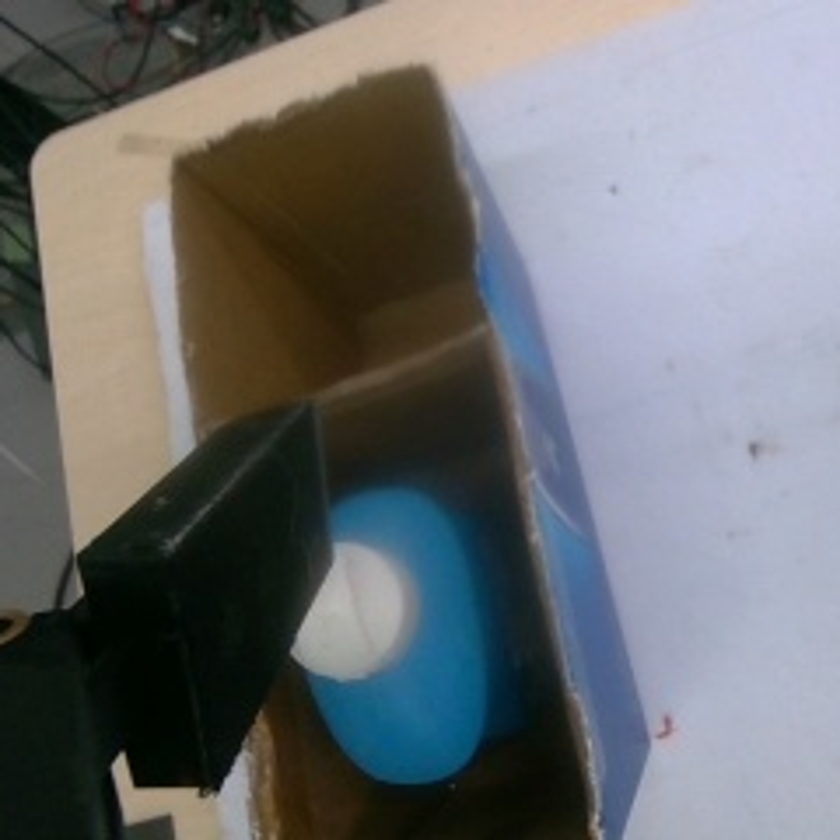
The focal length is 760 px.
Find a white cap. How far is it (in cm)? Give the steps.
Position in the image: (397, 638)
Edges: (336, 677), (386, 554)
Size in pixels = √((386 - 336)² + (677 - 554)²) = 133 px
Physical size ≈ 3.1 cm
Depth = focal length × physical size / size in pixels = 760 × 3.1 / 133 = 17.7 cm
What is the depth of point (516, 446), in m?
0.22
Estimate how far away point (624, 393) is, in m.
0.38
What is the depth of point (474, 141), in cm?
42.9
